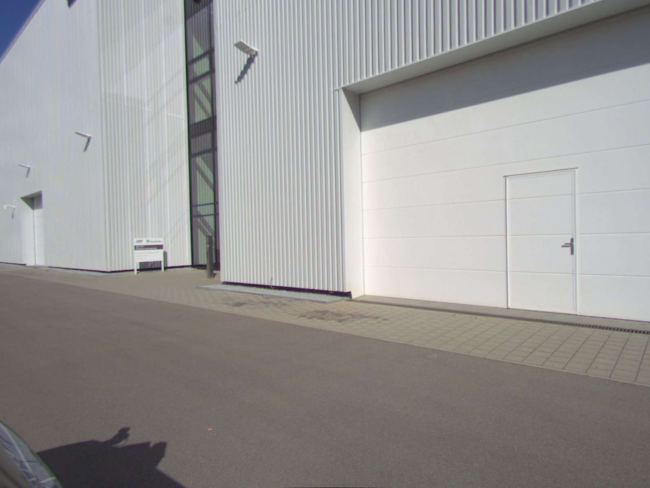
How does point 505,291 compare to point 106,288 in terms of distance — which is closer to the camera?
point 505,291

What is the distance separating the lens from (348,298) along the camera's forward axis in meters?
8.77

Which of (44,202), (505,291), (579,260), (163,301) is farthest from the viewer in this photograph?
(44,202)

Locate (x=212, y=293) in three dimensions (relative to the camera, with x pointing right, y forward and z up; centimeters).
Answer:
(-291, 1059, -124)

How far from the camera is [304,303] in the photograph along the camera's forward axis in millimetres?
8428

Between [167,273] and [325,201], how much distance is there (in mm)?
12069

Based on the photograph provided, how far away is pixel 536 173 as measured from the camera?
6591mm

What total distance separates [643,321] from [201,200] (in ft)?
61.5

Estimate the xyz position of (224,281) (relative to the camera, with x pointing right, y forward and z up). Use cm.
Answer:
(-348, 1415, -124)

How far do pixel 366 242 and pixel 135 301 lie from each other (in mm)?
5685

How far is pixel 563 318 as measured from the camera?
250 inches

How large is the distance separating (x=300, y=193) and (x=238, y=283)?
3.30 meters

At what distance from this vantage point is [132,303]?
31.8 ft

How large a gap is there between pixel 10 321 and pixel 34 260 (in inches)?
923

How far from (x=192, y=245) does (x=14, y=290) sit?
7699 millimetres

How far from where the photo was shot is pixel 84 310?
9016 millimetres

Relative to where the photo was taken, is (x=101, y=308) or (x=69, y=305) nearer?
(x=101, y=308)

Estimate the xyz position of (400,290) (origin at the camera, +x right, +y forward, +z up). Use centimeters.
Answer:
(158, 844, -95)

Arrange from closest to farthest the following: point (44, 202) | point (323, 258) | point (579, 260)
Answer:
point (579, 260) → point (323, 258) → point (44, 202)

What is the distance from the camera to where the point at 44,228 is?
25885 millimetres

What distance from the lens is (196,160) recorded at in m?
20.5

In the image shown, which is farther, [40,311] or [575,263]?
[40,311]

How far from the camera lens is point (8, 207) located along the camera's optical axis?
91.9 feet
